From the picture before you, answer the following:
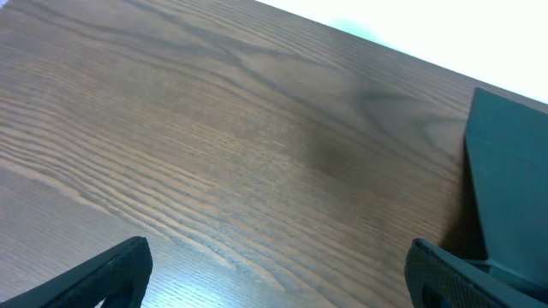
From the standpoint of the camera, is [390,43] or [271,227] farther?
[390,43]

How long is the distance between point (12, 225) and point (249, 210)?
0.893 feet

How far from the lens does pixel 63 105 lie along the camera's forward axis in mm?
360

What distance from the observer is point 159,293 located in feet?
0.98

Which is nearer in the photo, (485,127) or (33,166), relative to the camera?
(33,166)

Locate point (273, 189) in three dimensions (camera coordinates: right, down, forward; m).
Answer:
(-0.003, 0.042, 0.335)

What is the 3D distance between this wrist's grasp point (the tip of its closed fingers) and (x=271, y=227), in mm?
233

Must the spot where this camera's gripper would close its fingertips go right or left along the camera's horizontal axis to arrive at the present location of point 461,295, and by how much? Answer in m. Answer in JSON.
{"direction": "right", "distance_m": 0.047}

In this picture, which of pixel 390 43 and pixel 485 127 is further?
pixel 390 43

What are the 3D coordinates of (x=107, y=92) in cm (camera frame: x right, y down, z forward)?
(-22.4, -8.2, 36.6)

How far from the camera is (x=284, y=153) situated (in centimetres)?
34.9

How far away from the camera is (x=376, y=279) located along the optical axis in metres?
0.31

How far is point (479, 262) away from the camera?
251mm

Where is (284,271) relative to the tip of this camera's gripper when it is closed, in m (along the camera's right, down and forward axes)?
(0.011, 0.097, 0.214)

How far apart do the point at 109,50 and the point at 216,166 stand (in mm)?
231

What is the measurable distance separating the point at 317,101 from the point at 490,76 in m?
0.25

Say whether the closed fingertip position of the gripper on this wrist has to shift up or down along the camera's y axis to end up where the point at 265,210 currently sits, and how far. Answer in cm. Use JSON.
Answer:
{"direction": "down", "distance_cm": 3.3}

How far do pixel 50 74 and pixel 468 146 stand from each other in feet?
1.83

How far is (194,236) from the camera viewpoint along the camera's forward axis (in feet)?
1.04

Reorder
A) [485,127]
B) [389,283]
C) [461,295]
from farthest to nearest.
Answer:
[485,127]
[389,283]
[461,295]

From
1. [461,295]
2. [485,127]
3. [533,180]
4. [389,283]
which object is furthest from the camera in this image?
[485,127]

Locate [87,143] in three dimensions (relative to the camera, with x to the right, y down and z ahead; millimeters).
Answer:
(-236, -14, 346)

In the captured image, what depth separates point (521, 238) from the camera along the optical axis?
264mm

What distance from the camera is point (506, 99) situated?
38.1 centimetres

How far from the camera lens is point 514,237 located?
10.34 inches

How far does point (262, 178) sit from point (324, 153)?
8.4 cm

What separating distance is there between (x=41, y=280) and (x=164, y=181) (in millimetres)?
164
